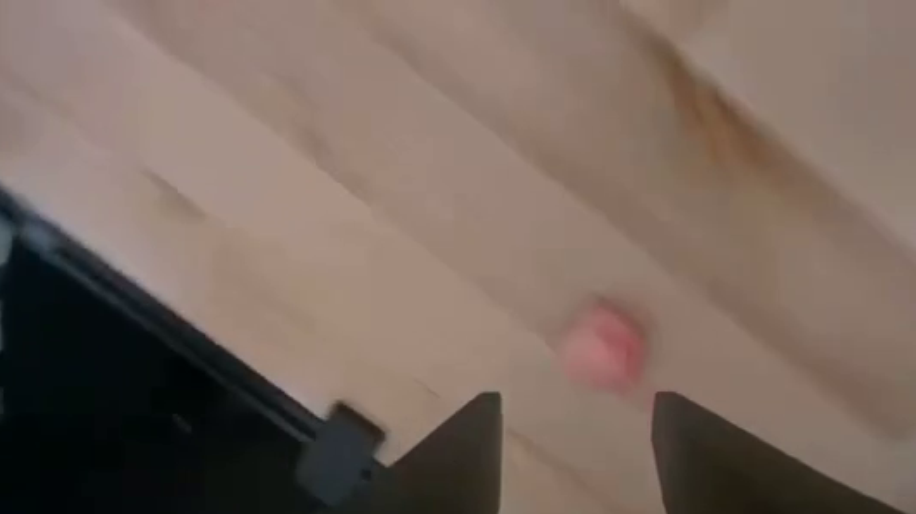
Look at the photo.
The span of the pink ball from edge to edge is 1 inch.
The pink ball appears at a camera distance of 8 inches.
